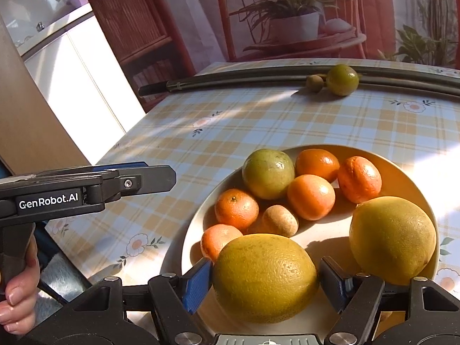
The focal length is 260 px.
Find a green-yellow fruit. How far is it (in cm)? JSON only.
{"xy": [263, 276], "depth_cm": 11.2}
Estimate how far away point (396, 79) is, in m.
0.326
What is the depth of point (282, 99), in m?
0.389
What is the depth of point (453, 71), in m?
0.358
